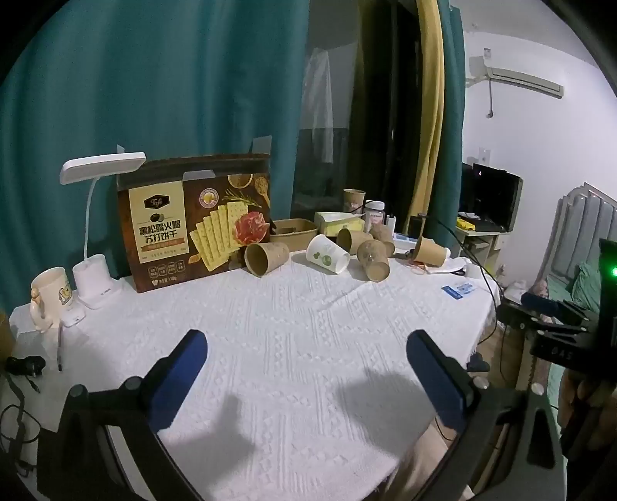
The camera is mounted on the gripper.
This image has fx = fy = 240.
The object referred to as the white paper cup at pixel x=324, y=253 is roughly 10.0 cm long.
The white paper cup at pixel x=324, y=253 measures 6.0 cm across.
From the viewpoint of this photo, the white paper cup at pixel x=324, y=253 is 53.2 cm away.
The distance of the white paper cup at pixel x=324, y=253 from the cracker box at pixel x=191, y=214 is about 29.7 cm.
